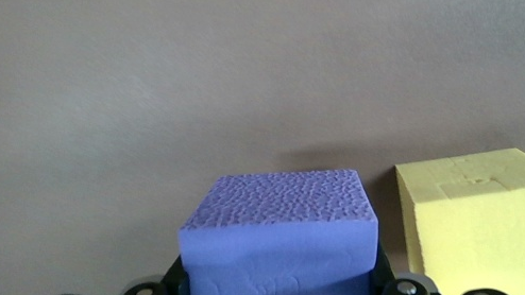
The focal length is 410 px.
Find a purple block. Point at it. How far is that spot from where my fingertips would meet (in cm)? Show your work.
Where the fingertips would meet: at (285, 248), depth ~ 16.4 cm
Purple block: at (278, 246), depth ~ 12.2 cm
Ahead = object depth - fingertip depth = 12.2 - 16.4 = -4.2 cm
Right of the fingertips ~ 0.1 cm
Down from the fingertips ~ -1.6 cm
Total distance = sqrt(ahead**2 + right**2 + down**2) = sqrt((-4.2)**2 + 0.1**2 + (-1.6)**2) = 4.5 cm
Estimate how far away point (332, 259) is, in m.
0.123
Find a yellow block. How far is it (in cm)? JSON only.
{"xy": [493, 219], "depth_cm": 15.2}
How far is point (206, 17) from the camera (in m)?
0.214
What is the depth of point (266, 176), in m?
0.168
